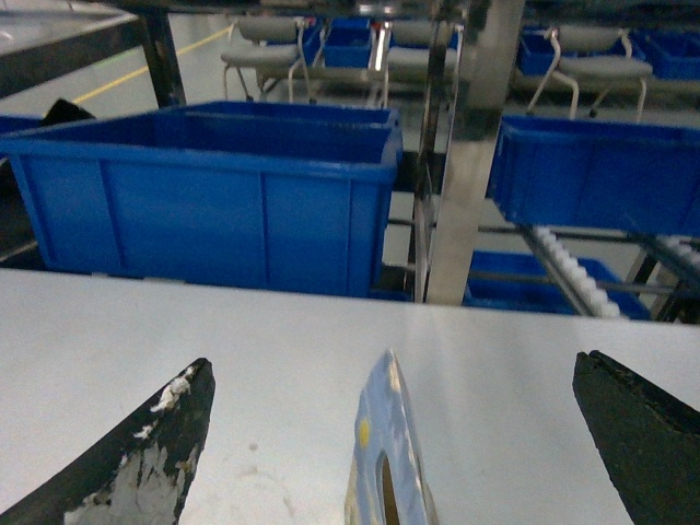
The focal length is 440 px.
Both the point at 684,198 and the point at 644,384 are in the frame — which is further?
the point at 684,198

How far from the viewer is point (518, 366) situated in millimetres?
382

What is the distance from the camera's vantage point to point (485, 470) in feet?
1.008

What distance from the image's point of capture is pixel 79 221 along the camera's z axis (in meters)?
0.530

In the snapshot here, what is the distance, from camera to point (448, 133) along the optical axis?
367mm

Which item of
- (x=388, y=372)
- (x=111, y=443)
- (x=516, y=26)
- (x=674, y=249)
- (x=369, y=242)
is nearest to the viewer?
(x=111, y=443)

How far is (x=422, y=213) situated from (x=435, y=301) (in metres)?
0.484

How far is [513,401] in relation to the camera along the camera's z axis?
0.354m

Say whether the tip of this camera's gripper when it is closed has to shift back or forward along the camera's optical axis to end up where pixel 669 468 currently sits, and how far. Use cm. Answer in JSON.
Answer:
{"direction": "back", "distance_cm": 2.5}

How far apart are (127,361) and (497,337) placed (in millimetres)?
337

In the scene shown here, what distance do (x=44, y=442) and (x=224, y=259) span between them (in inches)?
10.16

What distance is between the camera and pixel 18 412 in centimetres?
34.2

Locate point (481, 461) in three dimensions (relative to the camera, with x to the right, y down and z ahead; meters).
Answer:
(0.088, 0.139, 0.313)

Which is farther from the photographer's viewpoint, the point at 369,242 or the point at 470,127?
the point at 369,242

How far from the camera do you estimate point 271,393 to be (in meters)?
0.360

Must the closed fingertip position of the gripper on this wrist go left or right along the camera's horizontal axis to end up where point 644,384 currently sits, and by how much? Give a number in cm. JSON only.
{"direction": "right", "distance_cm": 4.6}

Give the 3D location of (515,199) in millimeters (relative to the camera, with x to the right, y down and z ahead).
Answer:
(294, -130, 822)

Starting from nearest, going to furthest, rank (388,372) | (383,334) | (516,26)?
(388,372) < (516,26) < (383,334)

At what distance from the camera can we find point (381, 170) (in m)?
0.450

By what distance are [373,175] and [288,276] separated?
0.537 feet

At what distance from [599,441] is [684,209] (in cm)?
89.6

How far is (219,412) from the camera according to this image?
13.53 inches

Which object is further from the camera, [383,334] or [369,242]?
[369,242]

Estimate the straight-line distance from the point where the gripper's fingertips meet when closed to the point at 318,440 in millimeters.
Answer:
251

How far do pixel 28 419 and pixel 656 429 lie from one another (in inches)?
16.32

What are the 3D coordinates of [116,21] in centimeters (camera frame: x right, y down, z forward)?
(-52.0, -53.2, 93.7)

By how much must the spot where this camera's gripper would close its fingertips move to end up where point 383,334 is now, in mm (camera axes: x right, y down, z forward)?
(14, 39, 313)
